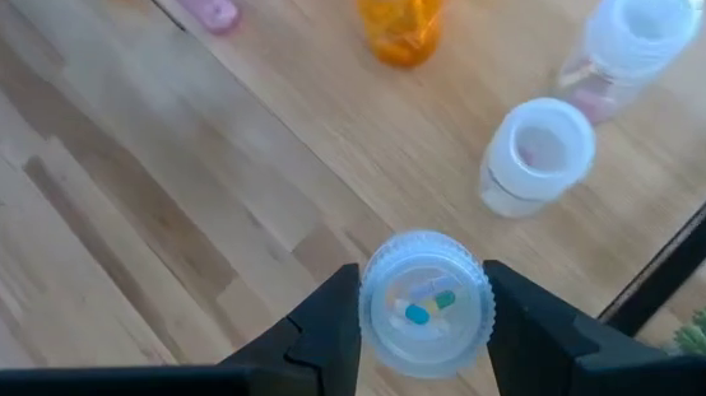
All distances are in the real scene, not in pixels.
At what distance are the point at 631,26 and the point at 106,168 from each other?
416mm

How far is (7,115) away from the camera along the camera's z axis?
1.398ft

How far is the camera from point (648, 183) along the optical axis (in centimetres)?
17.7

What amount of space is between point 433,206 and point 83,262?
34.2 cm

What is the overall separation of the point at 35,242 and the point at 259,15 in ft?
1.064

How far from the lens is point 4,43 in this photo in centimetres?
44.1

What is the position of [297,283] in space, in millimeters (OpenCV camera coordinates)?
(-45, 71, 347)

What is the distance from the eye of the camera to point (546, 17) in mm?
202

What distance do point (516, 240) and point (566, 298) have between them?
0.109 feet

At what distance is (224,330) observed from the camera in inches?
13.80

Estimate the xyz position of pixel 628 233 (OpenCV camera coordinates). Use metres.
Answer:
(0.123, 0.016, 0.175)

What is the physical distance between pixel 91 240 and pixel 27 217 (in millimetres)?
71

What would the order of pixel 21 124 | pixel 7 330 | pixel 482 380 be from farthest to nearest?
pixel 21 124
pixel 7 330
pixel 482 380

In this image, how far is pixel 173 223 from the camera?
1.231ft

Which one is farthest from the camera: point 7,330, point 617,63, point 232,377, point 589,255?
point 7,330

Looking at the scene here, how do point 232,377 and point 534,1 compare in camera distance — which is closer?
point 232,377

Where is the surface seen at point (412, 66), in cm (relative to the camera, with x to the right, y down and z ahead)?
(3.0, -6.6, 20.9)

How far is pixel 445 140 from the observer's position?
199mm

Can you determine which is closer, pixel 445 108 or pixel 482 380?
pixel 445 108

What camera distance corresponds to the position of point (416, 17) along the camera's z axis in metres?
0.178

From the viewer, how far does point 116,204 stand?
1.275ft

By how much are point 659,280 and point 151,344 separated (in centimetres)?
37.0

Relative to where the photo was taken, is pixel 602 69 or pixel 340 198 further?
pixel 340 198
